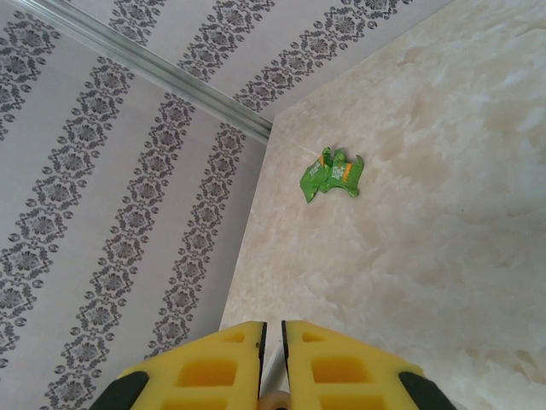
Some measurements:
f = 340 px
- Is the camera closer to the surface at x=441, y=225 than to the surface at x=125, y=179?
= Yes.
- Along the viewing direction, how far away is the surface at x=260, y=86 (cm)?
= 69.4
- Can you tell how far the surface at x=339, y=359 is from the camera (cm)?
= 7.0
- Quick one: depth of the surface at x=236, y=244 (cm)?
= 74.9
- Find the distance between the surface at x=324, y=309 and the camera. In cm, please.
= 42.6
